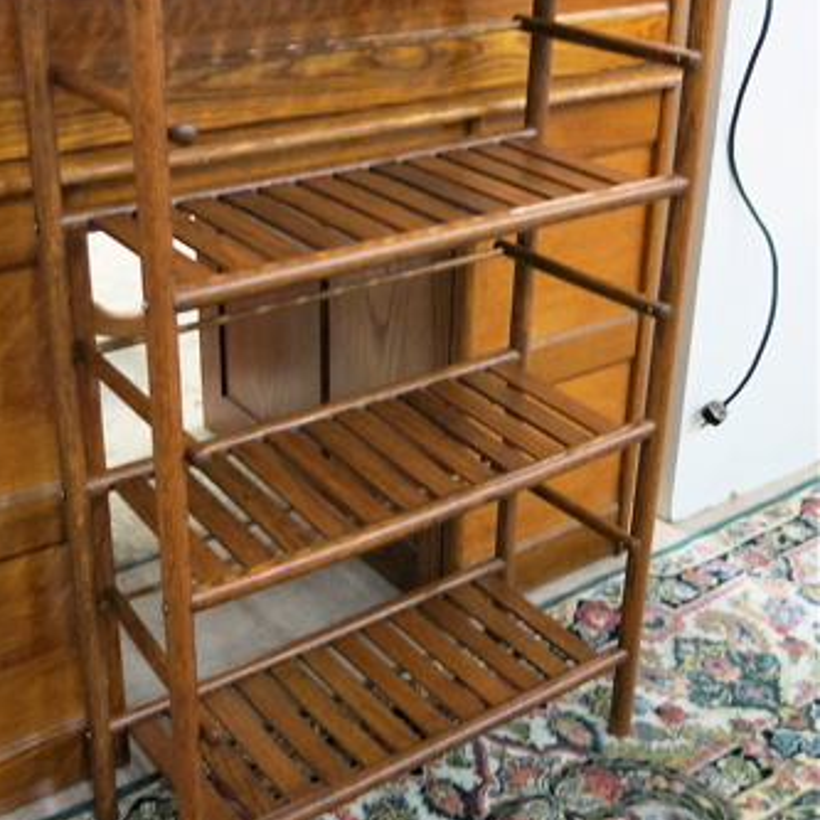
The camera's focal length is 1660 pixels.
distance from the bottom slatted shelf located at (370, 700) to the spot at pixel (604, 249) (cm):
65
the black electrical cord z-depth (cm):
227
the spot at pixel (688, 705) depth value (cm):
195
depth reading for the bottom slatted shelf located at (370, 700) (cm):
179
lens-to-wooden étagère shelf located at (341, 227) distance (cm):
159
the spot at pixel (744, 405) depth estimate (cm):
233
